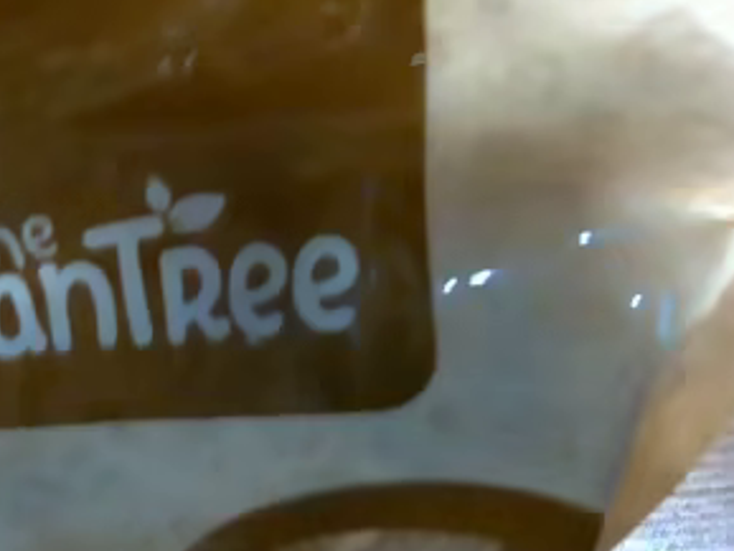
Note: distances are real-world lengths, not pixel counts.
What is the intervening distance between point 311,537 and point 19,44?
0.060 meters

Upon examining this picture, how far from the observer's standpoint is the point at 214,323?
0.085 meters

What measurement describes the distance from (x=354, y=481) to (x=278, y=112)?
1.58 inches

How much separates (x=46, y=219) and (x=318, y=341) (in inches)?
1.20

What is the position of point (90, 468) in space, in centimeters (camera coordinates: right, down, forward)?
(-3.0, 2.1, 8.7)

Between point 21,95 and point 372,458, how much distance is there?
2.06 inches

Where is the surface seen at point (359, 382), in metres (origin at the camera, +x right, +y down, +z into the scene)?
(-0.001, 0.012, 0.089)

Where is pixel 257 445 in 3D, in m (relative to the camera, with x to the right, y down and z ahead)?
(-0.012, 0.019, 0.089)

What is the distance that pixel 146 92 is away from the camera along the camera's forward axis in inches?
3.15

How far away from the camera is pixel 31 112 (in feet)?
0.258

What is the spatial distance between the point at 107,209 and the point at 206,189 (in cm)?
1.0

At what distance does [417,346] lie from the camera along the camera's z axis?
89mm

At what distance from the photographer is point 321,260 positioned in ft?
0.281

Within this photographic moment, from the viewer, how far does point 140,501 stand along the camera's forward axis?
8.8 cm

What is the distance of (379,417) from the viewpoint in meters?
0.090

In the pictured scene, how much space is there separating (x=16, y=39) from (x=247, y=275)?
0.106 ft

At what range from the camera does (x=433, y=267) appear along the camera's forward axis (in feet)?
0.291

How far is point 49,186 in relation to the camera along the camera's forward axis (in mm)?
80
